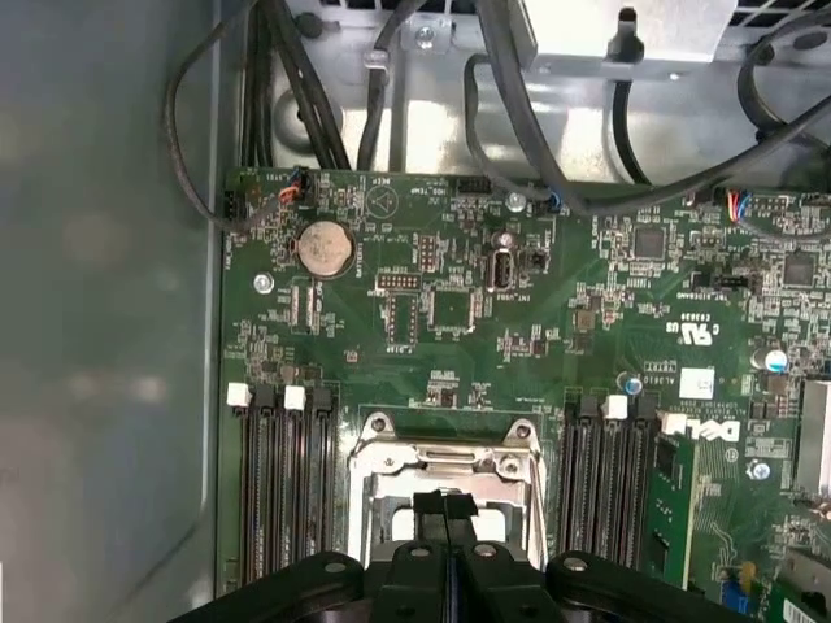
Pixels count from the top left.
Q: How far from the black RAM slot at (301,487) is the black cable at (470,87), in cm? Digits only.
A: 17.4
